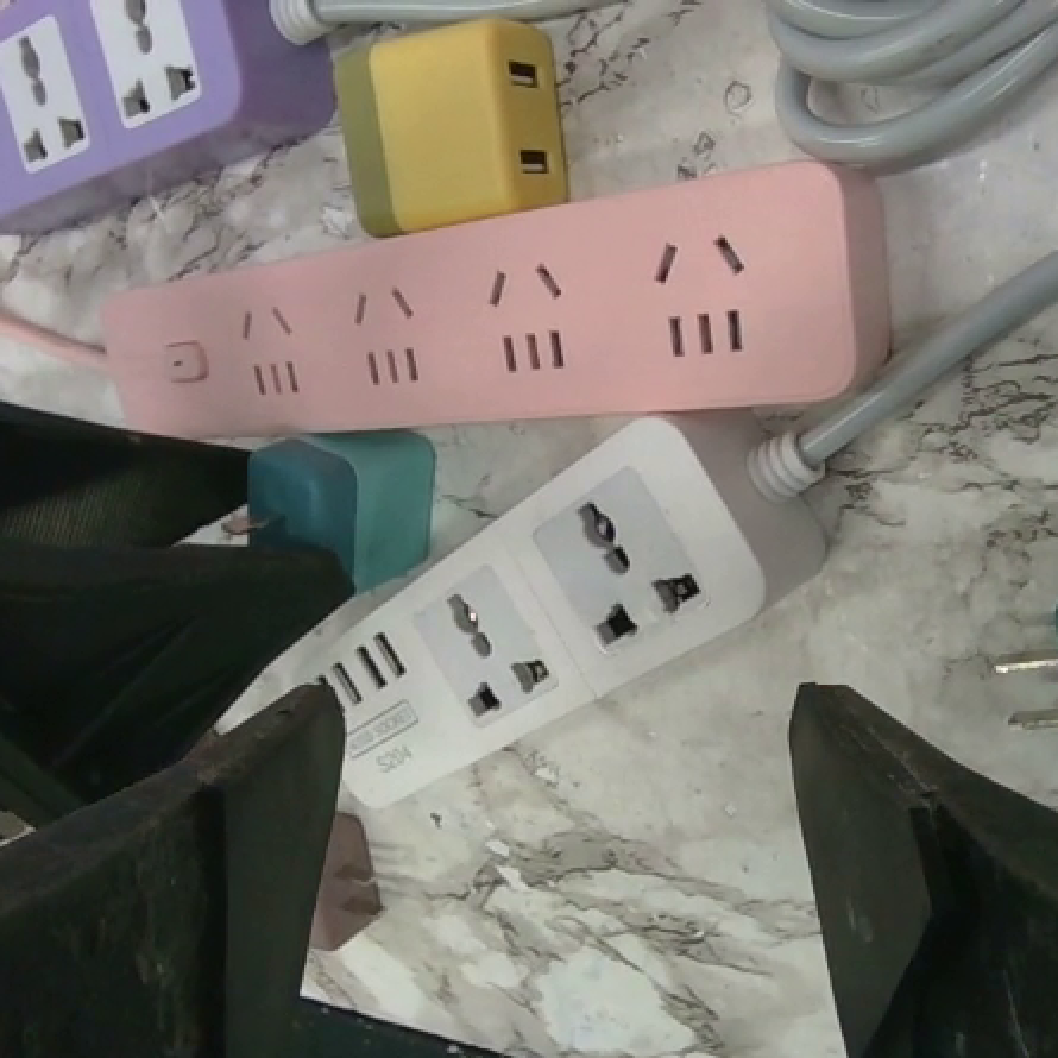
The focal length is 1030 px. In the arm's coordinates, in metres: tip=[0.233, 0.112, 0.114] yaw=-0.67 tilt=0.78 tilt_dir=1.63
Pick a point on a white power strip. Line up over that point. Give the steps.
White power strip: at (647, 552)
Going straight down, the gripper lands at: (797, 557)
Offset right in the picture: about -0.031 m
Offset up in the picture: about -0.001 m
Picture right, in the arm's axes = (cos(yaw), sin(yaw)) = (cos(-0.67), sin(-0.67)) = (0.784, -0.621)
Picture up, in the arm's axes = (-sin(yaw), cos(yaw)) = (0.621, 0.784)
Move = offset right * picture right + offset up * picture up = -0.031 * (0.784, -0.621) + (-0.001) * (0.621, 0.784) = (-0.025, 0.018) m
Target = tip + move = (0.233, 0.112) + (-0.025, 0.018) = (0.208, 0.130) m
Distance to move = sqrt((-0.025)^2 + 0.018^2) = 0.031 m
Lined up before moving (within 0.02 m)? 0.031 >= 0.02, so no
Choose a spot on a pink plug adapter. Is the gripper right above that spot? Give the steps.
Pink plug adapter: at (688, 296)
Going straight down, the gripper lands at: (797, 557)
Offset right in the picture: about -0.022 m
Offset up in the picture: about 0.052 m
Picture right, in the arm's axes = (cos(yaw), sin(yaw)) = (cos(-0.67), sin(-0.67)) = (0.784, -0.621)
Picture up, in the arm's axes = (-sin(yaw), cos(yaw)) = (0.621, 0.784)
Move = offset right * picture right + offset up * picture up = -0.022 * (0.784, -0.621) + 0.052 * (0.621, 0.784) = (0.015, 0.054) m
Target = tip + move = (0.233, 0.112) + (0.015, 0.054) = (0.248, 0.166) m
Distance to move = sqrt(0.015^2 + 0.054^2) = 0.056 m
Lined up (within 0.02 m)? 0.056 >= 0.02, so no
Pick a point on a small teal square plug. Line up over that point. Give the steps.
Small teal square plug: at (338, 486)
Going straight down, the gripper lands at: (797, 557)
Offset right in the picture: about -0.115 m
Offset up in the picture: about 0.006 m
Picture right, in the arm's axes = (cos(yaw), sin(yaw)) = (cos(-0.67), sin(-0.67)) = (0.784, -0.621)
Picture up, in the arm's axes = (-sin(yaw), cos(yaw)) = (0.621, 0.784)
Move = offset right * picture right + offset up * picture up = -0.115 * (0.784, -0.621) + 0.006 * (0.621, 0.784) = (-0.086, 0.076) m
Target = tip + move = (0.233, 0.112) + (-0.086, 0.076) = (0.147, 0.188) m
Distance to move = sqrt((-0.086)^2 + 0.076^2) = 0.115 m
Lined up before moving (within 0.02 m)? 0.115 >= 0.02, so no
